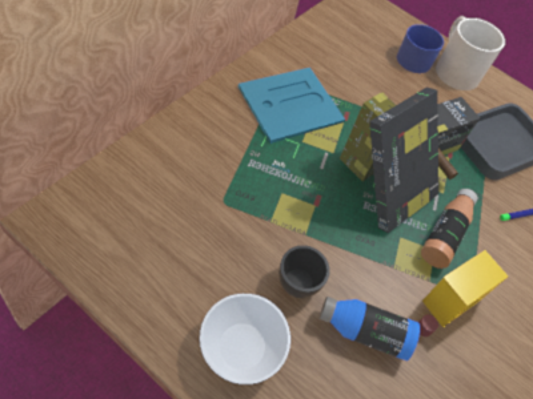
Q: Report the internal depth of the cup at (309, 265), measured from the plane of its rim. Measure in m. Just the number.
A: 0.043
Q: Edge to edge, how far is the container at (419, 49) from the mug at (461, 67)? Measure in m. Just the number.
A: 0.009
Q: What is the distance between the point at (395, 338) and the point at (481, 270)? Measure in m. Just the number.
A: 0.149
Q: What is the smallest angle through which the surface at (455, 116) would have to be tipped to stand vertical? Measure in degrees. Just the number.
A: 90
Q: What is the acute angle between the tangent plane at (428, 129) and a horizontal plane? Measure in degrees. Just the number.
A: 61
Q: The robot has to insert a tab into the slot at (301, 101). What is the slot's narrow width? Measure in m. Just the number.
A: 0.028
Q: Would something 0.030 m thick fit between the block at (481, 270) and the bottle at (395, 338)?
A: Yes
